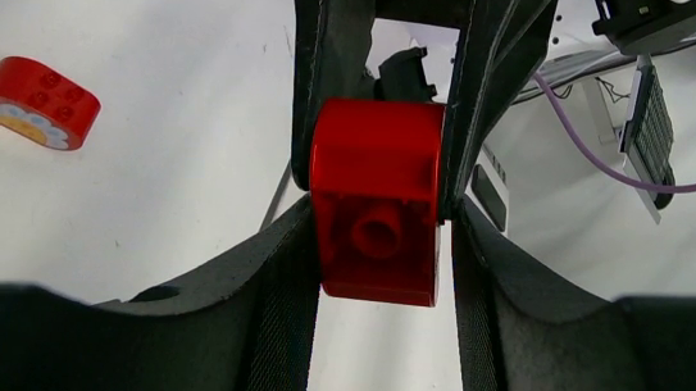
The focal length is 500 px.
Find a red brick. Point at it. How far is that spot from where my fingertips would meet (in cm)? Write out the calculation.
Where the fingertips would meet: pixel (388, 200), depth ≈ 14.9 cm
Red brick: pixel (378, 216), depth ≈ 12.1 cm
Ahead = object depth - fingertip depth = 12.1 - 14.9 = -2.8 cm
Right of the fingertips ≈ -0.1 cm
Down from the fingertips ≈ 0.1 cm
Distance = √(ahead² + right² + down²) = √((-2.8)² + (-0.1)² + 0.1²) = 2.8 cm
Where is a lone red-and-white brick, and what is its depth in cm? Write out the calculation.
Position in the image: (45, 101)
Edges: (24, 137), (57, 72)
Size in the image = √((57 - 24)² + (137 - 72)²) = 73 px
True size ≈ 4.9 cm
Depth = focal length × true size / size in the image = 500 × 4.9 / 73 = 33.6 cm
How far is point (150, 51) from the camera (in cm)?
43.3
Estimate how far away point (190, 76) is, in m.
0.46
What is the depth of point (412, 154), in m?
0.12
